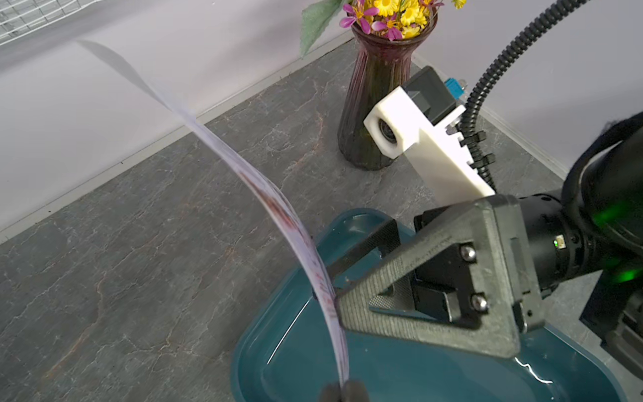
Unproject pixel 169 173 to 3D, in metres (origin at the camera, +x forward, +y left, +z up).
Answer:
(0.525, 0.231, 0.039)

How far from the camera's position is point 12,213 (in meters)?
0.482

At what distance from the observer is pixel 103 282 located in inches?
17.44

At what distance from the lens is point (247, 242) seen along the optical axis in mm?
470

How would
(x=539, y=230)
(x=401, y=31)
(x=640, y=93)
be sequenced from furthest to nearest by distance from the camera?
(x=640, y=93) → (x=401, y=31) → (x=539, y=230)

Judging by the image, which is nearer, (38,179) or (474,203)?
(474,203)

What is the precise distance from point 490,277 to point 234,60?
549 mm

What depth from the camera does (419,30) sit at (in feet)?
1.181

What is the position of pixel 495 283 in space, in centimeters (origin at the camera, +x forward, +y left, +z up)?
(13.9, -7.4, -3.3)

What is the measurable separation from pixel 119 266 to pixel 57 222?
0.119 meters

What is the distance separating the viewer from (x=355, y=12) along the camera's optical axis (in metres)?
0.333

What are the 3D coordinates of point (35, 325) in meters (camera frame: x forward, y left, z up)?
(0.418, 0.347, -0.142)

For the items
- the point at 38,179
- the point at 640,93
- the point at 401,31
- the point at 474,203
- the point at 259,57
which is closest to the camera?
the point at 474,203

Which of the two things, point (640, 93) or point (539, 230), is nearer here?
point (539, 230)

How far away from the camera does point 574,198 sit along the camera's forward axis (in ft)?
0.532

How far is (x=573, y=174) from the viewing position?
16.1cm

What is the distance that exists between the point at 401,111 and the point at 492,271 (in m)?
0.089

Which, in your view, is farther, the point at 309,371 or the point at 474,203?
the point at 309,371

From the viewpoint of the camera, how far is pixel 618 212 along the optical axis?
14.8cm

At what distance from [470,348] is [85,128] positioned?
0.541 metres

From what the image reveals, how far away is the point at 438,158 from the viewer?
0.601 feet

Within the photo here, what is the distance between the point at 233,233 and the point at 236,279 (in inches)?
2.57

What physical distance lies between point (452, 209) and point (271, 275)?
335 millimetres
